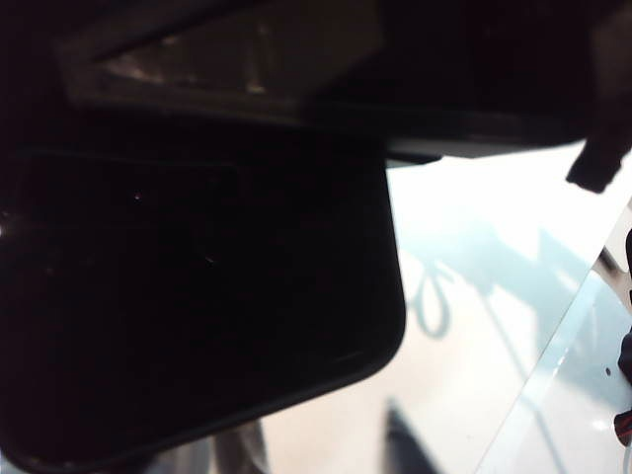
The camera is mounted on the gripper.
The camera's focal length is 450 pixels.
Q: Depth estimate for the surface at (590, 122), please. Measure in inches. Return JSON.
A: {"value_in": 2.9}
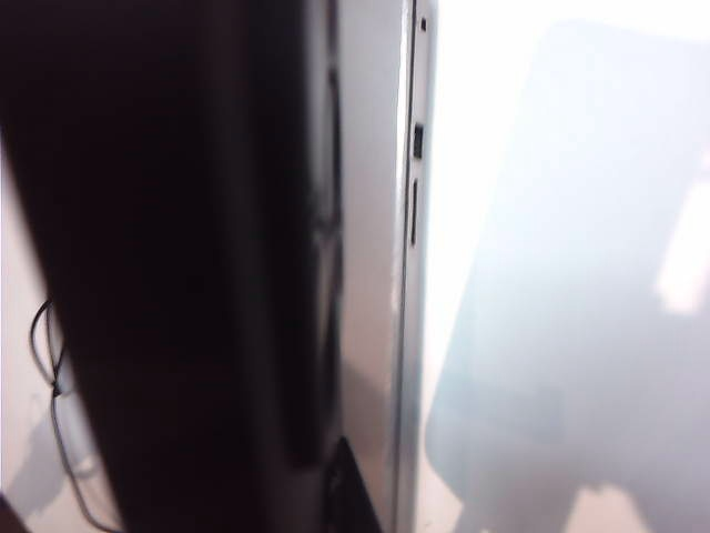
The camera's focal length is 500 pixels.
Q: Depth estimate for the surface at (595, 123), please. Measure in inches. Return JSON.
A: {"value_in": 6.6}
